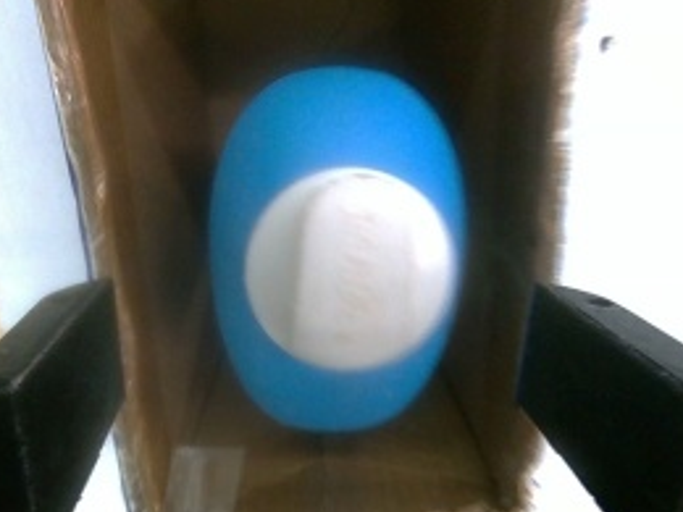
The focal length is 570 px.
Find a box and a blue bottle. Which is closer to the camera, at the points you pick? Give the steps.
Box: at (166, 51), depth ≈ 18.8 cm
Blue bottle: at (337, 221), depth ≈ 9.9 cm
Compare the depths: 9.9 < 18.8
Closer to the camera: blue bottle
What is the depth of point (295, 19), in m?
0.25
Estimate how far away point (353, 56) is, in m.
0.25
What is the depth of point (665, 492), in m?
0.07
